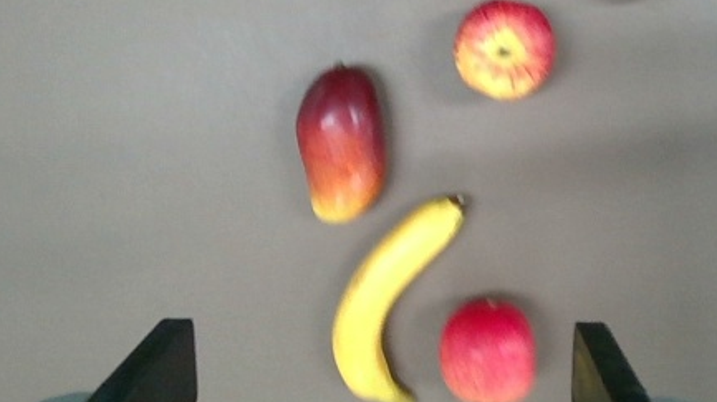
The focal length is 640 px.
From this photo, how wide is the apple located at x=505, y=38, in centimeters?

around 7.3 cm

